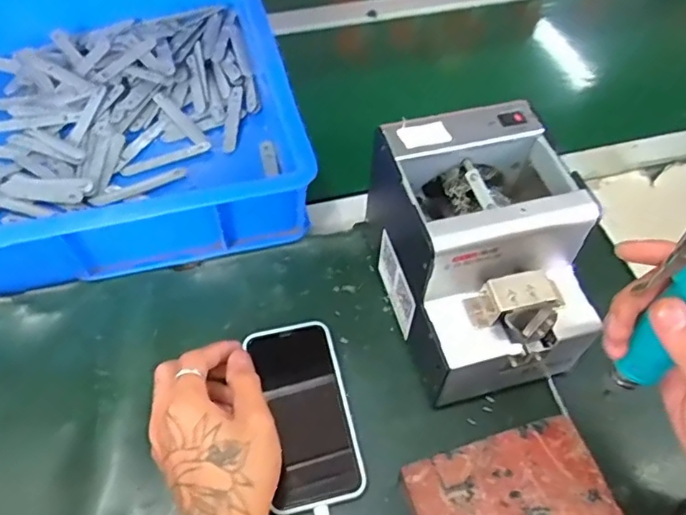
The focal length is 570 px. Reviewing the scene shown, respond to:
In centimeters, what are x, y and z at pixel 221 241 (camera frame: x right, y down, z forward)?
(-10.7, -1.4, 50.7)

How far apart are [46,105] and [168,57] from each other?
0.467 ft

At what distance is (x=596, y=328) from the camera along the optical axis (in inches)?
16.16

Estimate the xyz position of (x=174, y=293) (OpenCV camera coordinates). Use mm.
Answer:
(-149, 32, 505)

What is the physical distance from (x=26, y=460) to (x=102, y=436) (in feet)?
0.19

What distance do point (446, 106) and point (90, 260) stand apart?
0.84 m

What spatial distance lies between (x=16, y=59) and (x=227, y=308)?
401 millimetres

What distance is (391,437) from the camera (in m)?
0.44

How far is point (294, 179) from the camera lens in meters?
0.47

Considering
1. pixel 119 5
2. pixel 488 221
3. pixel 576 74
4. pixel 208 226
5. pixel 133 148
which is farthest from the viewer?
pixel 576 74

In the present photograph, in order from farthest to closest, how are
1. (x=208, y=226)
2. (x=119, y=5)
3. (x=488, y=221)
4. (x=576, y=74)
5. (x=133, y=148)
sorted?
(x=576, y=74)
(x=119, y=5)
(x=133, y=148)
(x=208, y=226)
(x=488, y=221)

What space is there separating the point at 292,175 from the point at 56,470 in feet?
0.95

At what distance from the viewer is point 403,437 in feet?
1.44

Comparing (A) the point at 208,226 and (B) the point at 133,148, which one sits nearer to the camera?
(A) the point at 208,226

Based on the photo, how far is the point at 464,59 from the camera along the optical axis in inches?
39.36

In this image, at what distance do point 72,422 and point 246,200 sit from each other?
22.0 cm

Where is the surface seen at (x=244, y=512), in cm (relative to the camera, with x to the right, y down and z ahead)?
(-6.1, 15.8, 35.5)

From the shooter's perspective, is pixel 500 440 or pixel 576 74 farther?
pixel 576 74

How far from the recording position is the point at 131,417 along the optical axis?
1.445 feet

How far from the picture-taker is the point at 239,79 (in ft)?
2.13

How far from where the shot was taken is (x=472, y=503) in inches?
14.90

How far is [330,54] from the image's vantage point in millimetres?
871
